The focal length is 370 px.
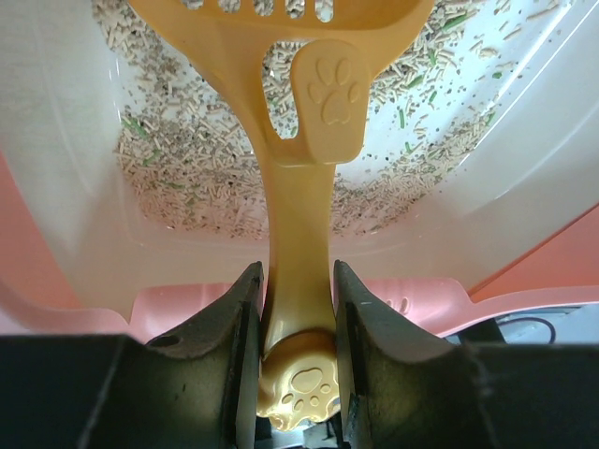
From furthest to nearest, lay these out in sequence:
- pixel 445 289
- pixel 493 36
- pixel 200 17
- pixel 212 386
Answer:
1. pixel 445 289
2. pixel 493 36
3. pixel 200 17
4. pixel 212 386

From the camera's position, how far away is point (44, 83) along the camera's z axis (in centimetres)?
16.8

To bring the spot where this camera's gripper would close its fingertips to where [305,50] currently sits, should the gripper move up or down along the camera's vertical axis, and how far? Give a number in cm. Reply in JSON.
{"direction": "up", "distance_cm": 5.9}

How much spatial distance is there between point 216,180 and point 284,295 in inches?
5.68

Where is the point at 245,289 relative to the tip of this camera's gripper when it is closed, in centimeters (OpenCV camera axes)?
(-1.6, 0.0, -3.5)

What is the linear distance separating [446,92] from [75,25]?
0.628 feet

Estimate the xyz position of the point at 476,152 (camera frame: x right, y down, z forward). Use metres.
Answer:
(0.122, -0.052, 0.260)

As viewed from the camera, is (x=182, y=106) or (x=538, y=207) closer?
(x=182, y=106)

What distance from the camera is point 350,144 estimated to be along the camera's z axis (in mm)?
93

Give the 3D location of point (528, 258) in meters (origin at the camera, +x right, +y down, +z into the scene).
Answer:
(0.141, 0.021, 0.230)

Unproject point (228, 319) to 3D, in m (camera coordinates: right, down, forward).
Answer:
(-0.019, 0.023, 0.090)

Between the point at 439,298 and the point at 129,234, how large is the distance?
0.724 feet

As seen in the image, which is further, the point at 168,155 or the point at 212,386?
the point at 168,155

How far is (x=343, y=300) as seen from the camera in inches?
4.59

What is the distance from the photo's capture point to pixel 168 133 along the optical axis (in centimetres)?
20.5

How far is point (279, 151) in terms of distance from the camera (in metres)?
0.100

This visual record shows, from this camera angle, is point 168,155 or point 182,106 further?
point 168,155

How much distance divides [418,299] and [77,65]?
235 millimetres

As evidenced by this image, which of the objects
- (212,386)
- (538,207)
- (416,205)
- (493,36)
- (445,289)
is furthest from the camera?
(416,205)

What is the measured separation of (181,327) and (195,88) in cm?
14.0

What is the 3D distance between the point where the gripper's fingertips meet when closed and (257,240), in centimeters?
16.4

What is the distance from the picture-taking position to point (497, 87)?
22.1 centimetres

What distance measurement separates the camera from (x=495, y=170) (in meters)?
0.255

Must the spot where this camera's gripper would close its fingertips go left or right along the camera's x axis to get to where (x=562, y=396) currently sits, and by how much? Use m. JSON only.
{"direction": "right", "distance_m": 0.025}

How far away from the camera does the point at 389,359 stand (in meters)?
0.064

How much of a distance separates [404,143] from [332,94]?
0.172 meters

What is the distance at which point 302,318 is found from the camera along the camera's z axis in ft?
0.400
